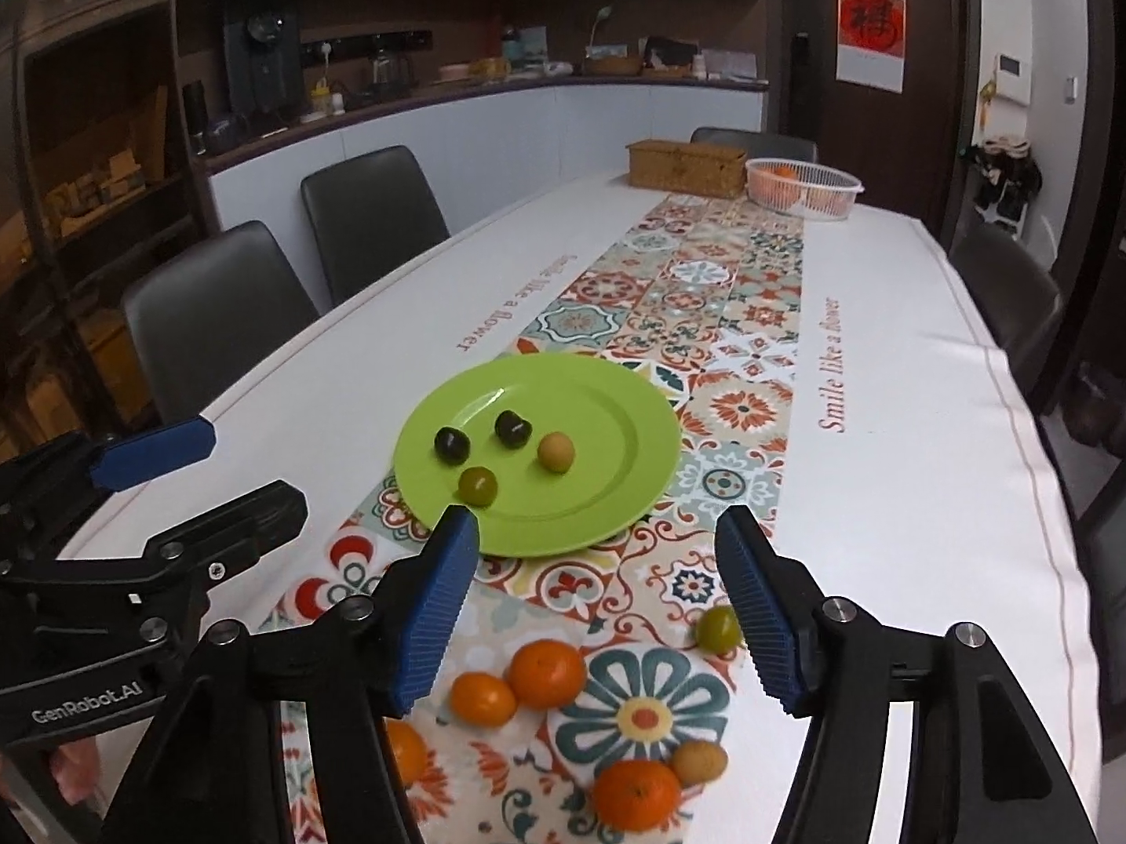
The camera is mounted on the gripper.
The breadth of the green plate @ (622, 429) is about 0.214 m.
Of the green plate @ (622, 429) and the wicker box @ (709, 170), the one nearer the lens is the green plate.
